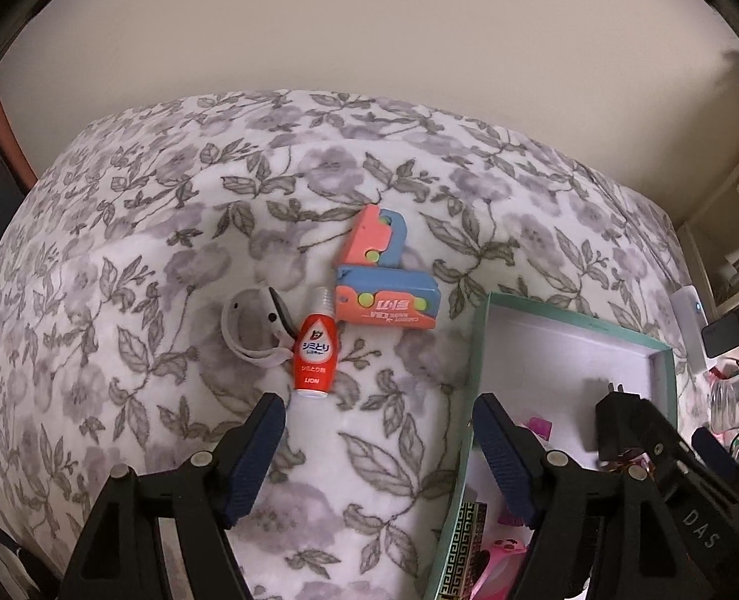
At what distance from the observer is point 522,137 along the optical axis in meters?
0.36

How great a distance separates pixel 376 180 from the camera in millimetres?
285

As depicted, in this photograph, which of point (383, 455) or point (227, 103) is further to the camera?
point (227, 103)

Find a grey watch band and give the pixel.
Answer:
[251, 324]

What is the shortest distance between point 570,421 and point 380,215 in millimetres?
228

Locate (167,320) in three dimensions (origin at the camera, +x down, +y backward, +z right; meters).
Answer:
(0.015, -0.213, -0.166)

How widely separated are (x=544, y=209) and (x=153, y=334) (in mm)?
403

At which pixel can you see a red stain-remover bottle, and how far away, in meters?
(314,354), 0.190 meters

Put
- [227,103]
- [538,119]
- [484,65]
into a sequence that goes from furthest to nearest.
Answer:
[227,103] > [538,119] > [484,65]

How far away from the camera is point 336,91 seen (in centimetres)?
38.0

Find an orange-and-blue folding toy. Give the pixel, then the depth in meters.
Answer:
(386, 274), 0.201 meters

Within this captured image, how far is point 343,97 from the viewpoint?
368 mm

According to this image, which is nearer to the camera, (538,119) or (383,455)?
(383,455)

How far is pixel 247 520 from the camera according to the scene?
0.15 meters

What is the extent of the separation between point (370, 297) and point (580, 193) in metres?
0.33

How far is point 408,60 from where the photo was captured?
32.7 centimetres

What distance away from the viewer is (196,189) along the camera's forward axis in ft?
0.92

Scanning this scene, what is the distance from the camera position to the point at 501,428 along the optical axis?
0.09 m

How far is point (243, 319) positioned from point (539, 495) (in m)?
0.21

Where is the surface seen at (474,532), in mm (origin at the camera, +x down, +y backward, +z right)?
(137, -135, 62)
